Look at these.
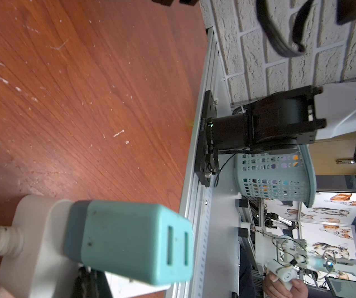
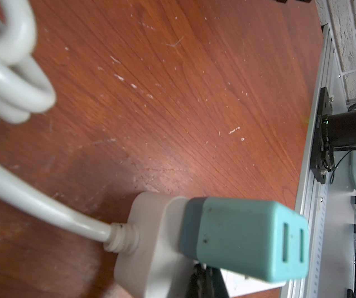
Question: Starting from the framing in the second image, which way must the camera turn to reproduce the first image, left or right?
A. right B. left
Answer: A

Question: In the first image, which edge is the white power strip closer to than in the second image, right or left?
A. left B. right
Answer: A

